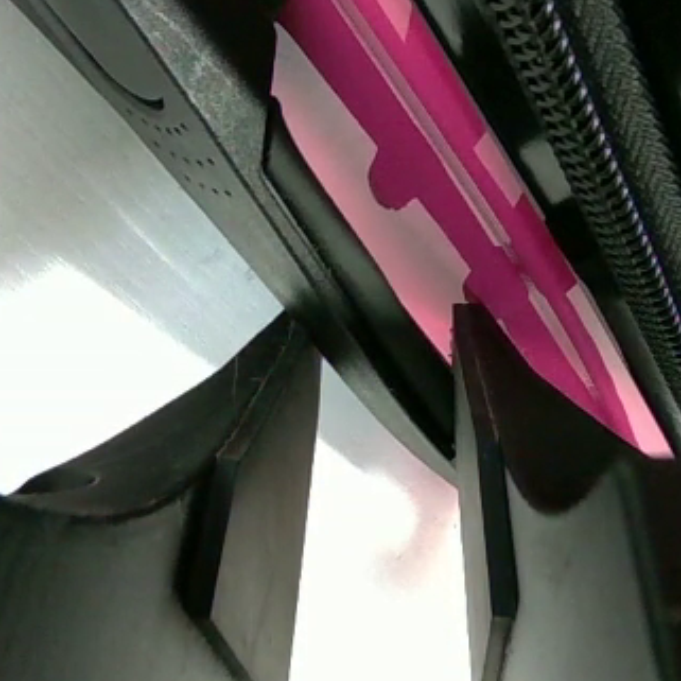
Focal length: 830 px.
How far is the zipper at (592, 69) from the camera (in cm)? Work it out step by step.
Real span ≈ 1.4 cm
Edge pixels: (527, 99), (634, 51)
Apparent span = √((634 − 527)² + (99 − 51)²) = 117 px
Depth = focal length × real span / apparent span = 830 × 1.4 / 117 = 9.9 cm
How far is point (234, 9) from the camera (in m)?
0.10
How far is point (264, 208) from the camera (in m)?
0.11
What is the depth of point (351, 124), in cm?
11.4
